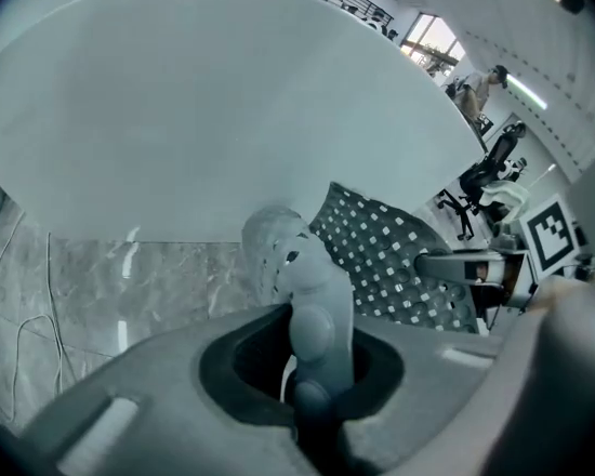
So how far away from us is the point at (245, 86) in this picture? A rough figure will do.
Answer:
13 cm.
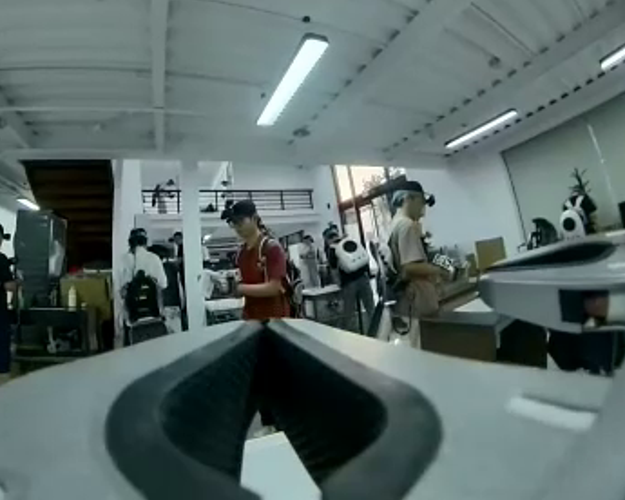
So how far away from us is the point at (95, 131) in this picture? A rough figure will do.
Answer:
228 cm.
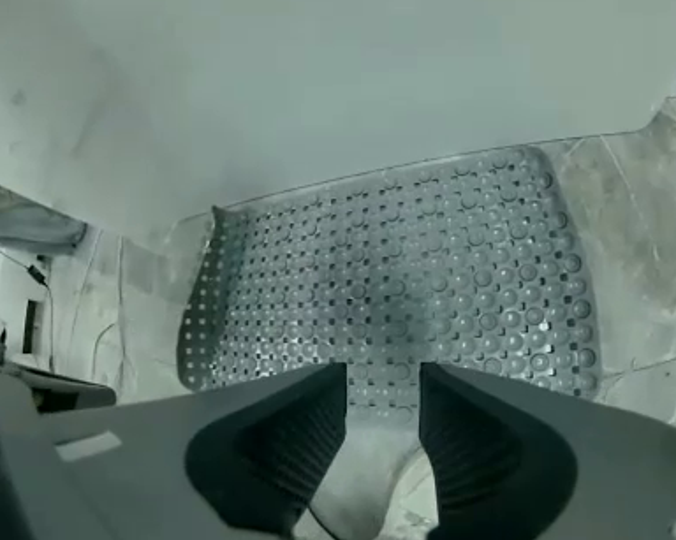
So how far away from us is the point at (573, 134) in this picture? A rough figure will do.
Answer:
25 cm.
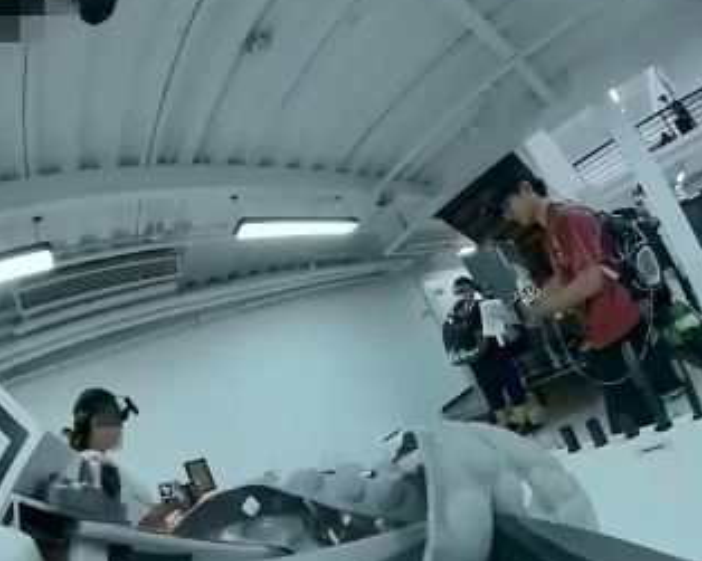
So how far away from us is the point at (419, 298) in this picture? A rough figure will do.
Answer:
496 cm.
